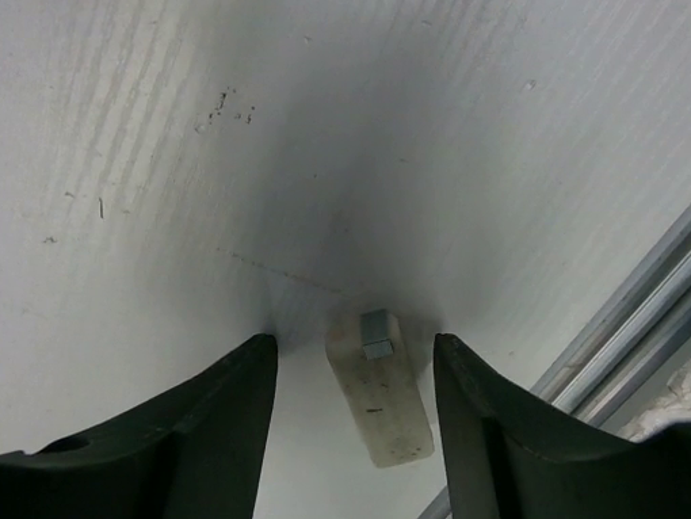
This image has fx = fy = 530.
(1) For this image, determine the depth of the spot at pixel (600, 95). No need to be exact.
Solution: 12 centimeters
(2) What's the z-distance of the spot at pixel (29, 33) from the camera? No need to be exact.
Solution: 11 centimeters
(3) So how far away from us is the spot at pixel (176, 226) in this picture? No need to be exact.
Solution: 13 centimeters
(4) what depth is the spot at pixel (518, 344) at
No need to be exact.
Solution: 16 centimeters
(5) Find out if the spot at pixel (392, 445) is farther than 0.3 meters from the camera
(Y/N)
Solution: N
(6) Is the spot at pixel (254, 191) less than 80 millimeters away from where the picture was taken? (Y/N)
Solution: N
